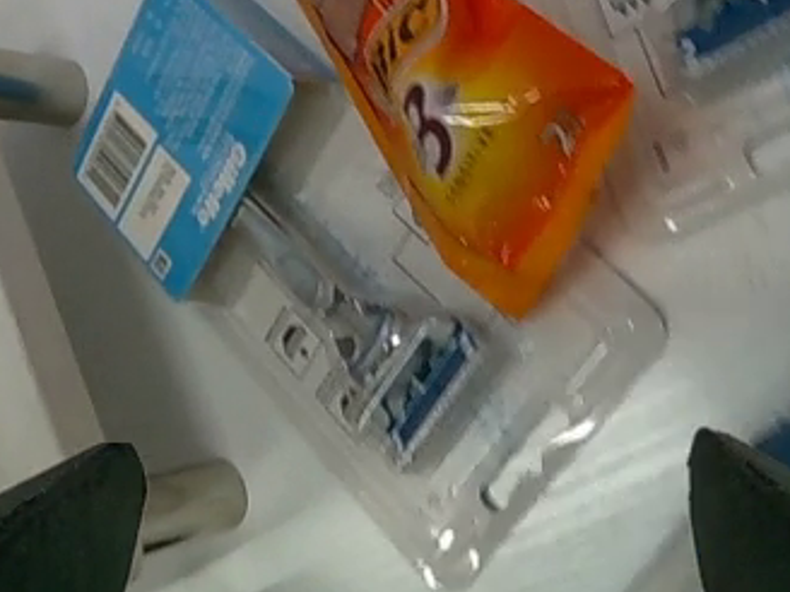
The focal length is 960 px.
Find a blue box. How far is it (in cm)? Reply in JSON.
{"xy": [208, 73], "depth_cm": 27.4}
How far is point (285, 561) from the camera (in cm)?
30.0
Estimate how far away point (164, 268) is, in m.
0.289
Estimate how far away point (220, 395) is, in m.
0.310
